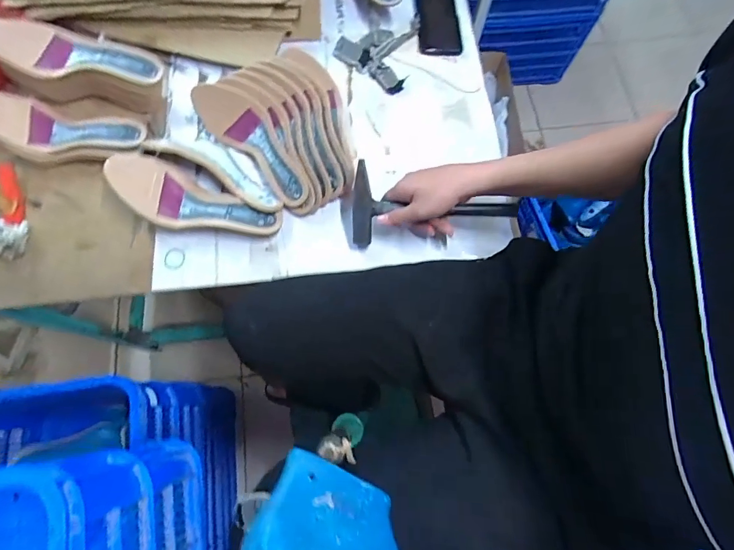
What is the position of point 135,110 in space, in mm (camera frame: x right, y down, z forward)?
(-394, -280, 685)

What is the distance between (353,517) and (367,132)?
1.818 ft

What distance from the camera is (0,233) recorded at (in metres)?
0.576

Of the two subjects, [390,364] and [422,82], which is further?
[422,82]

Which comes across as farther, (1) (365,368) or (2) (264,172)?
(2) (264,172)

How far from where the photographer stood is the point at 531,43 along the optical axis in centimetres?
149.7

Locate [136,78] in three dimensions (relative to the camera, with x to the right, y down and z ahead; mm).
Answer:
(-358, -305, 626)

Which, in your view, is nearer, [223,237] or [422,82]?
[223,237]

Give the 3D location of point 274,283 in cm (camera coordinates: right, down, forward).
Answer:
(-13.2, 1.2, 57.7)

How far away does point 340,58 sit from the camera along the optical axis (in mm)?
729

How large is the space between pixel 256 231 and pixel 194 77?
34.1 cm

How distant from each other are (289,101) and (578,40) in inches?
57.66

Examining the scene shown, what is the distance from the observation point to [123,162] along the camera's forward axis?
588mm

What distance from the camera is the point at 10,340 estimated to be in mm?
1357

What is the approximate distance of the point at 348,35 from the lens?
0.735 m

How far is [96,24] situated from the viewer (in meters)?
0.698

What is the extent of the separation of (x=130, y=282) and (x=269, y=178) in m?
0.256

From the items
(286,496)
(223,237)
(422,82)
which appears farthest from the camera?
(422,82)

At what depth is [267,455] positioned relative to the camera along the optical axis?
4.004 feet

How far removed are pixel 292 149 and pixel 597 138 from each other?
0.419 metres

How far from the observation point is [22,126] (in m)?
0.621

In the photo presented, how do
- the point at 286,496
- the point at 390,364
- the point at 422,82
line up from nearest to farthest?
the point at 286,496, the point at 390,364, the point at 422,82

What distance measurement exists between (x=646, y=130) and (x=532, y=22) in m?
1.228
